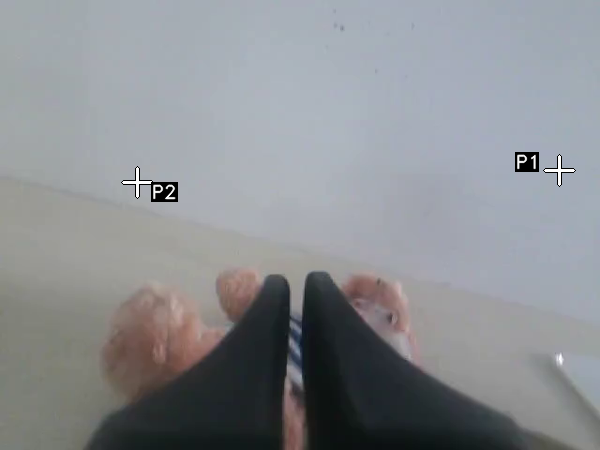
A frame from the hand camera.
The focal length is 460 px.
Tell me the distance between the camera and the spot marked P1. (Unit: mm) Approximately 716 millimetres.
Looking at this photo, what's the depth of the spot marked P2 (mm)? It's about 685 millimetres away.
